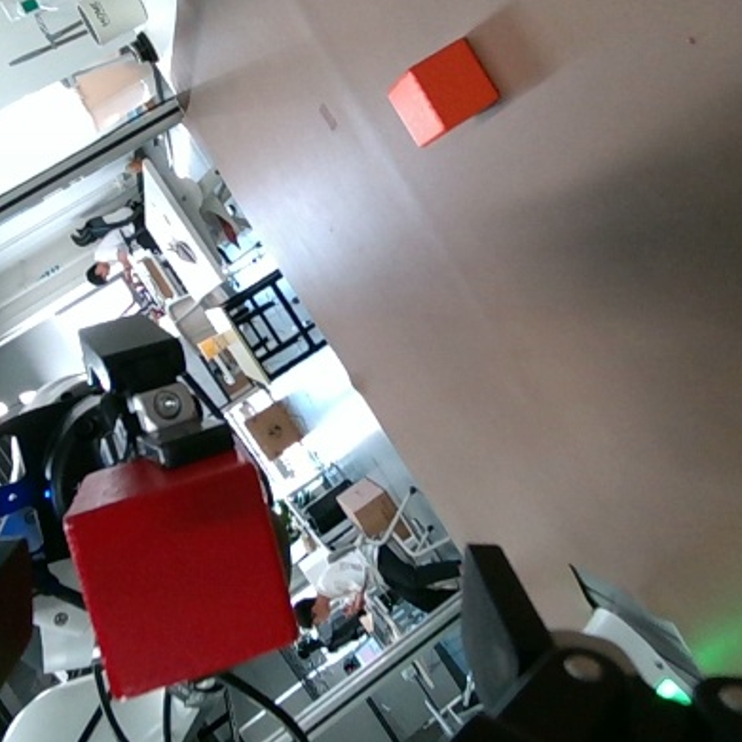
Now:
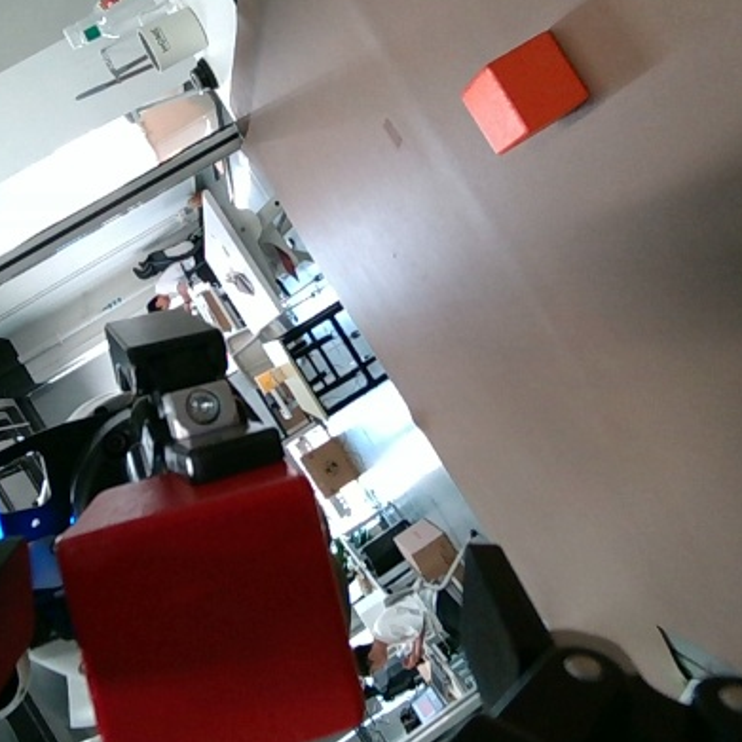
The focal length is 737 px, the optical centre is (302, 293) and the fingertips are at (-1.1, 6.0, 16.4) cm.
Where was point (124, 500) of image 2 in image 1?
[108, 484]
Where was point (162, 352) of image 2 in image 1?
[131, 358]
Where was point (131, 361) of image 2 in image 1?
[105, 365]
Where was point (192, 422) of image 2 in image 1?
[159, 417]
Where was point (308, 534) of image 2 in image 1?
[257, 510]
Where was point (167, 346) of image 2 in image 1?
[135, 353]
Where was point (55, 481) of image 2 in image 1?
[29, 460]
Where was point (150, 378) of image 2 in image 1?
[122, 381]
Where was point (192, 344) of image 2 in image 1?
[156, 351]
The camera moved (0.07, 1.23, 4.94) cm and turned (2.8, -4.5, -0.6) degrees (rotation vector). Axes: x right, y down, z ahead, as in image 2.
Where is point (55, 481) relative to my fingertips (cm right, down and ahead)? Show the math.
In image 1: (29, 460)
Lens distortion: small
With the camera's turn undone = (29, 460) rotated by (-2.8, 4.5, 0.6) degrees = (88, 491)
Parallax in x = 88 - 55 = 33 px
Pixels from centre = 88 - 302 = -214 px
Depth = (focal length * move right - pixels from centre * move ahead) / parallax = (737 * 0.07 - (-214) * 4.94) / 33 = (51.59 - (-1057.16)) / 33 = 1108.75 / 33 = 33.6 cm
Right of the camera = (x - centre x) * depth / focal length = (55 - 302) * 33.6 / 737 = -11.3 cm
Down from the camera = (y - centre y) * depth / focal length = (481 - 293) * 33.6 / 737 = 8.6 cm
Offset = (right, down, depth) - fingertips = (-11.3, 8.6, 33.6) - (-1.1, 6.0, 16.4) = (-10.2, 2.6, 17.2) cm
Between the fingers? no
